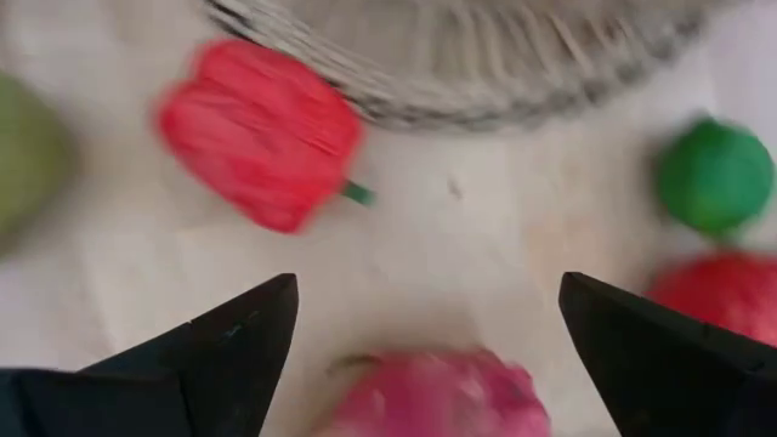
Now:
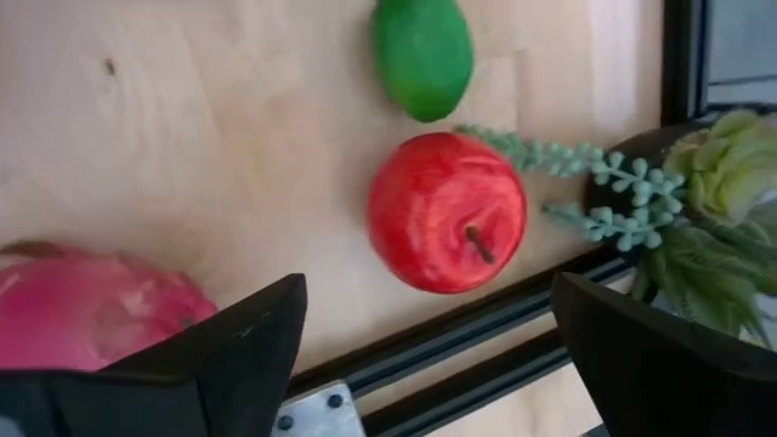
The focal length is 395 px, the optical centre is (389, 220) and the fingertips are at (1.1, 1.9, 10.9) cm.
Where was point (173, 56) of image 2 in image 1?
[499, 182]
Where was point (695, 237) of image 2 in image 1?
out of view
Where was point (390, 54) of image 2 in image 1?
[695, 180]
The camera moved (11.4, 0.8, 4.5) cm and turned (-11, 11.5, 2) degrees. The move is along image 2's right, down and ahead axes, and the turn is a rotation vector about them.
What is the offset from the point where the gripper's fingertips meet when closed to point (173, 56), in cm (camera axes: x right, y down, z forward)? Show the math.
Match in image 1: (499, 182)
Lens distortion: small
Corrected for the turn = (499, 182) rotated by (11, -11.5, -2) degrees = (417, 103)
Shift in x = 417 − 173 = 244 px
Pixels from centre = 417 − 389 = 28 px
Depth = (focal length × move right − pixels from centre × move ahead) ÷ shift = (395 × 11.4 − 28 × 4.5) ÷ 244 = (4503 − 126) ÷ 244 = 4377 ÷ 244 = 17.9 cm
Right of the camera = (x − centre x) × depth ÷ focal length = (173 − 389) × 17.9 ÷ 395 = -9.8 cm
Down from the camera = (y − centre y) × depth ÷ focal length = (56 − 220) × 17.9 ÷ 395 = -7.4 cm
From the fingertips = (right, down, depth) − fingertips = (-9.8, -7.4, 17.9) − (1.1, 1.9, 10.9) = (-10.9, -9.3, 7.0) cm
Would closing now pinch that exact spot? no
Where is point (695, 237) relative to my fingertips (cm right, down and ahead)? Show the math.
Match in image 1: out of view, so can't triangulate
Depth ≈ 20.7 cm
Right of the camera ≈ 16.2 cm
Down from the camera ≈ 0.9 cm
From the fingertips = (right, down, depth) − fingertips = (16.2, 0.9, 20.7) − (1.1, 1.9, 10.9) = (15.1, -1.0, 9.8) cm
Would closing now pinch that exact spot? no
